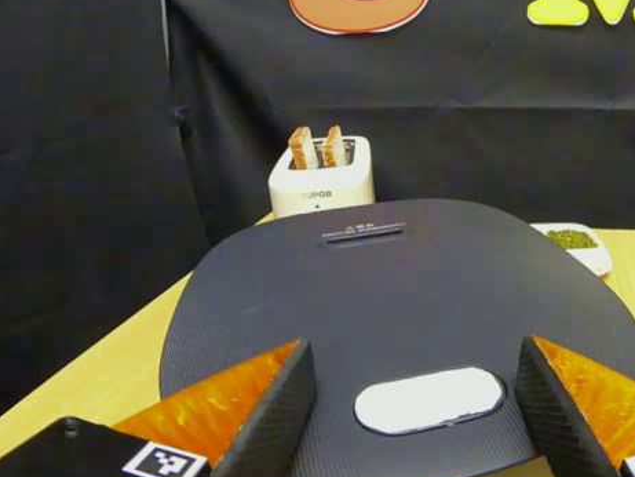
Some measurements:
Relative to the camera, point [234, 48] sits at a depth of 79 cm.
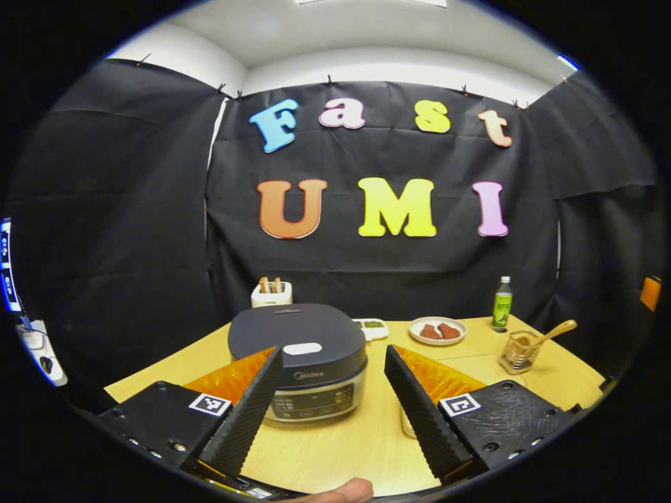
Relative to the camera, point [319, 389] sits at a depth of 24 cm.
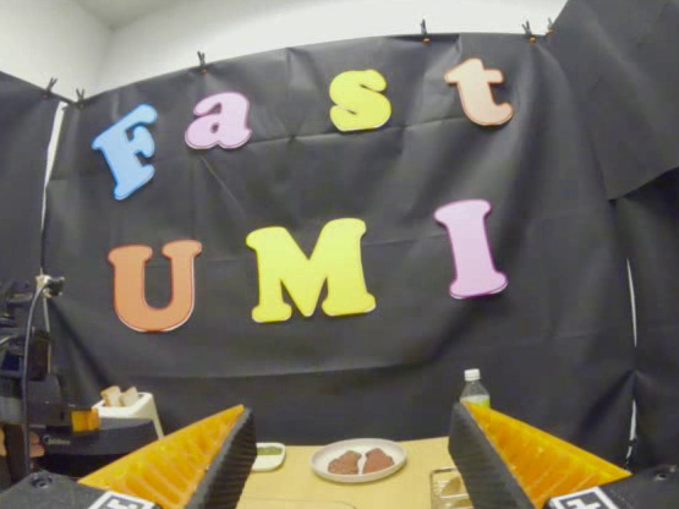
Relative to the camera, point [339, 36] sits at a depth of 126 cm.
